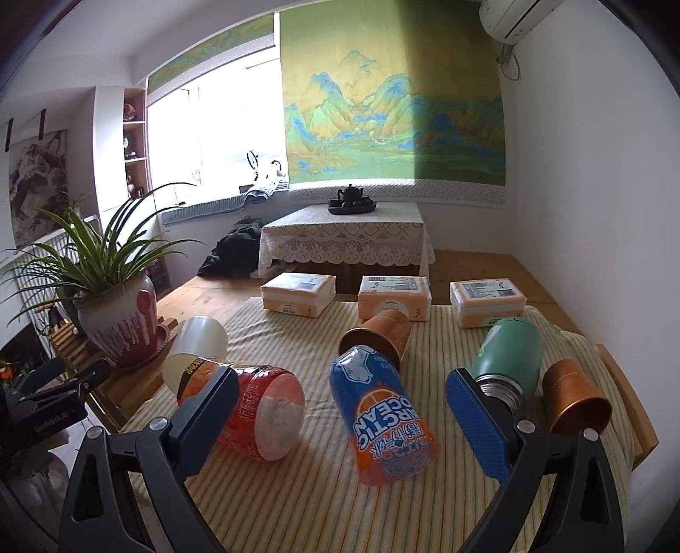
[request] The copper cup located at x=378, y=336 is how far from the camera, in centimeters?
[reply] 26 cm
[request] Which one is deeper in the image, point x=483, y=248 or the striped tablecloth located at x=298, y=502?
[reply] Point x=483, y=248
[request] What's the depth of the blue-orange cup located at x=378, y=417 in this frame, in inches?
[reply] 7 in
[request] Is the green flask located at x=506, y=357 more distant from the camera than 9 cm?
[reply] Yes
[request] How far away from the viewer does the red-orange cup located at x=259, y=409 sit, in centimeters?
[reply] 17 cm
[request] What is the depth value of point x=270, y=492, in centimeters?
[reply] 17 cm
